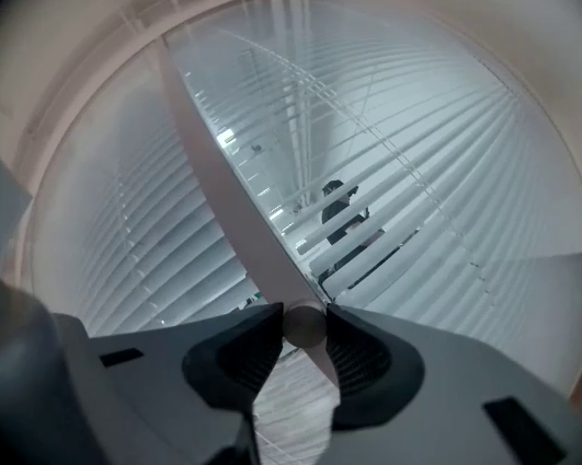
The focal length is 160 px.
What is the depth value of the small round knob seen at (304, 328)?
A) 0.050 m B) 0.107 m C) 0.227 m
B) 0.107 m
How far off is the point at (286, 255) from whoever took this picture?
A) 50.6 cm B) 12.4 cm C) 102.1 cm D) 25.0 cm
B) 12.4 cm
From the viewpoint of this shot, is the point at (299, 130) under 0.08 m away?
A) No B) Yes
A) No
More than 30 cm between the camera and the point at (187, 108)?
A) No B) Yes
A) No
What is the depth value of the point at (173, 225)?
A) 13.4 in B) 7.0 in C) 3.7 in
B) 7.0 in
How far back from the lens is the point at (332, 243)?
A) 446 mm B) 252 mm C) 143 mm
C) 143 mm
